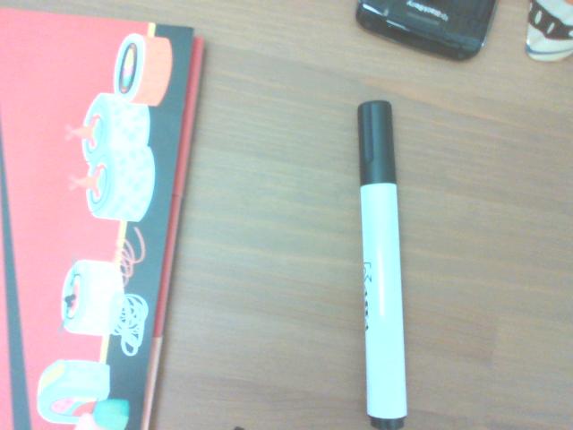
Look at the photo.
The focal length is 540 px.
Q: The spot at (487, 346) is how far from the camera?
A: Approximately 8.8 inches
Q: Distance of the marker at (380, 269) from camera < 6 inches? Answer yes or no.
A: No
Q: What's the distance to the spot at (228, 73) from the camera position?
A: Approximately 9.0 inches
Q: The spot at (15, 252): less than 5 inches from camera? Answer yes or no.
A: No
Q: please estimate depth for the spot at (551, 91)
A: Approximately 9.3 inches
